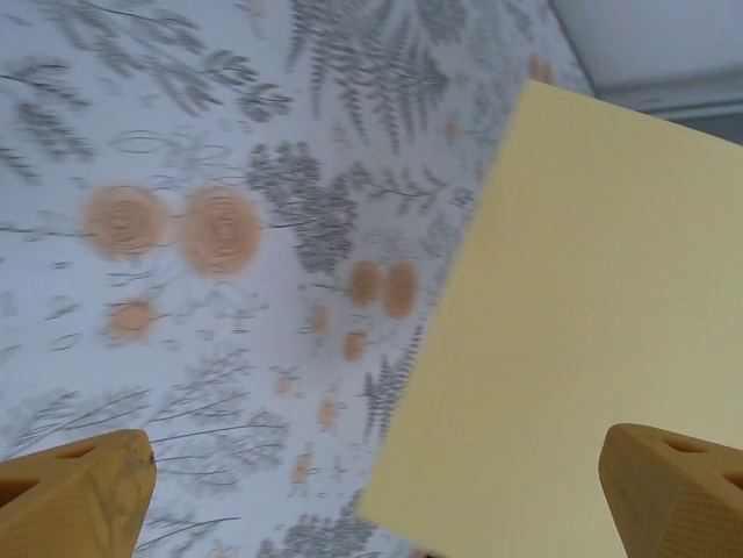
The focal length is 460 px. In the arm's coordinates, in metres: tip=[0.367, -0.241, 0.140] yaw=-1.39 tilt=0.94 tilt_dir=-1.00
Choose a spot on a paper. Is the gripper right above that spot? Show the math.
Paper: at (589, 314)
Where the gripper would land: (112, 347)
Gap right in the image ≈ 0.115 m
Gap up in the image ≈ 0.010 m
Image right, in the arm's axes = (cos(yaw), sin(yaw)) = (cos(-1.39), sin(-1.39)) = (0.180, -0.984)
Image up, in the arm's axes = (-sin(yaw), cos(yaw)) = (0.984, 0.180)
Move = gap right × image right + gap up × image up = 0.115 × (0.180, -0.984) + 0.010 × (0.984, 0.180) = (0.031, -0.111) m
Target = tip + move = (0.367, -0.241) + (0.031, -0.111) = (0.398, -0.352) m
Distance to move = √(0.031² + (-0.111)²) = 0.115 m
Lined up (within 0.02 m)? 0.115 ≥ 0.02, so no
